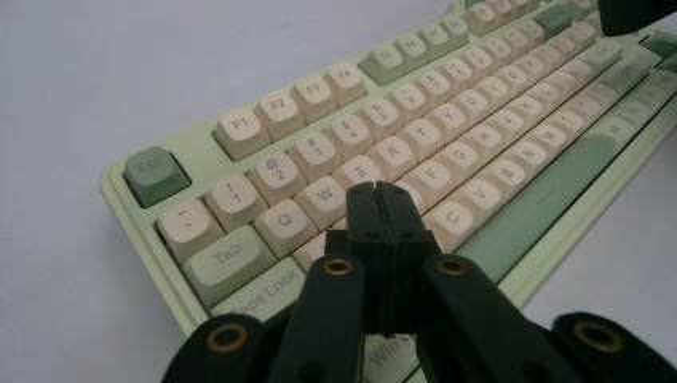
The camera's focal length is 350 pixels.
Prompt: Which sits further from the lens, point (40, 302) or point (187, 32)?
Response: point (187, 32)

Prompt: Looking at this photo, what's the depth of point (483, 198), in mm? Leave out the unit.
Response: 142

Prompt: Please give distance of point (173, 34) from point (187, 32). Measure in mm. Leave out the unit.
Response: 10

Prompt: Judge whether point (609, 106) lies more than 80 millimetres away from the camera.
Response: yes

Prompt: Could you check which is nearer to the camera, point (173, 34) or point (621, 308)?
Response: point (621, 308)

